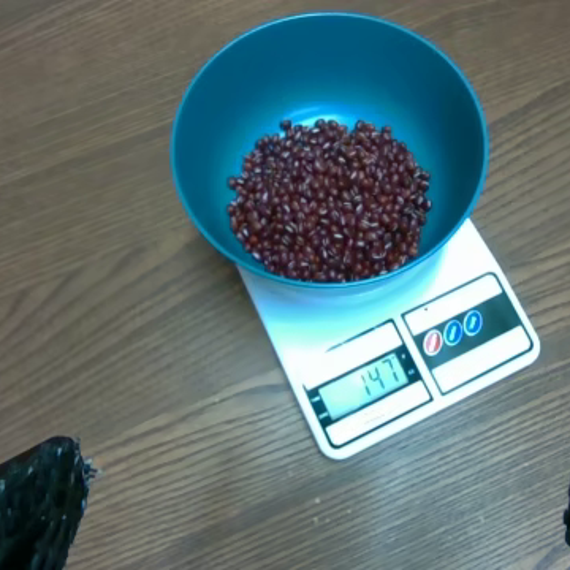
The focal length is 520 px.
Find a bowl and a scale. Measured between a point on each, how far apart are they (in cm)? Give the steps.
Bowl: pixel (342, 68), depth ≈ 32.7 cm
Scale: pixel (395, 347), depth ≈ 32.0 cm
Offset across the image ≈ 17.9 cm
Depth offset = 32.7 − 32.0 = 0.7 cm
Total distance = √(offset across the image² + depth offset²) = √(17.9² + 0.7²) = 17.9 cm
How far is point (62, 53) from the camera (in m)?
0.424
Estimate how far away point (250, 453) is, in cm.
31.8
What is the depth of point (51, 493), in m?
0.086
